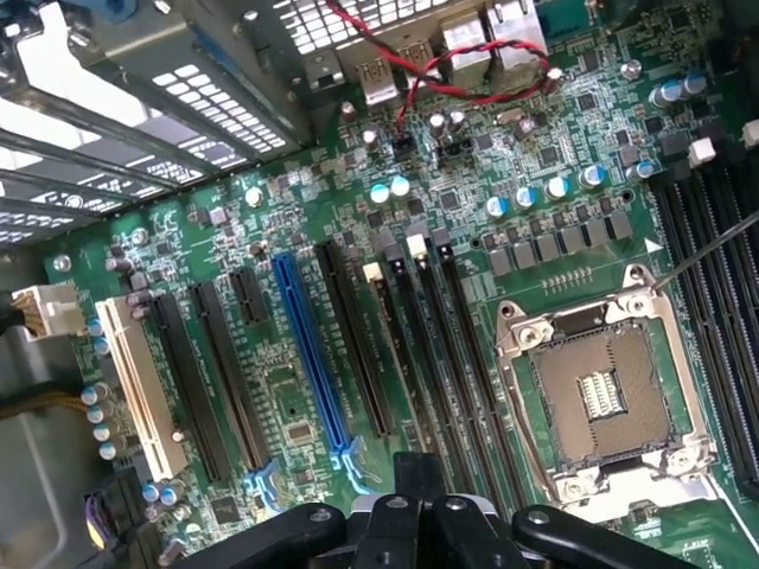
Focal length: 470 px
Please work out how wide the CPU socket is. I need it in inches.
Around 3.1 inches.
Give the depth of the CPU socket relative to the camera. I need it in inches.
Around 8.0 inches.
